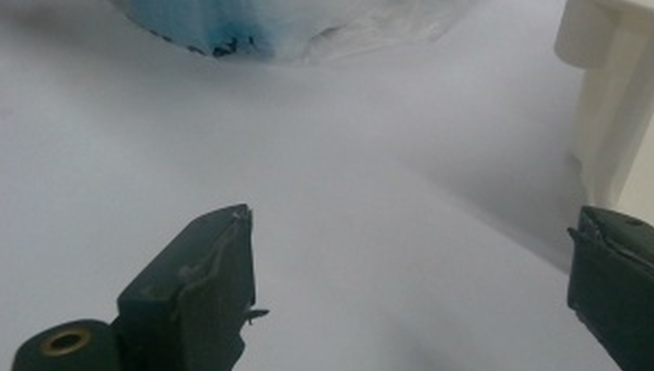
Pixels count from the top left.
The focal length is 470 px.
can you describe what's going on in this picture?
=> two dark gripper fingers reach in from the bottom over a mostly empty, pale surface. at the top there's part of a blue and whitish, wrinkly plastic-looking item with dark markings, and a cream-colored object is cut off at the right edge. nothing is being held right now.
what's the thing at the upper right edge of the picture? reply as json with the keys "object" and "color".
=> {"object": "hard, smooth item, only partly in view", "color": "cream"}
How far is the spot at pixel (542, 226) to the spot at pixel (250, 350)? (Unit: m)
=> 0.114
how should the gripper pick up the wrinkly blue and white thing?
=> gently, with a light squeeze
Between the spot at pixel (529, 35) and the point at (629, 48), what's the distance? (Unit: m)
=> 0.144
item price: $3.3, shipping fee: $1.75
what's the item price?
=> $3.3
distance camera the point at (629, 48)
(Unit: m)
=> 0.122
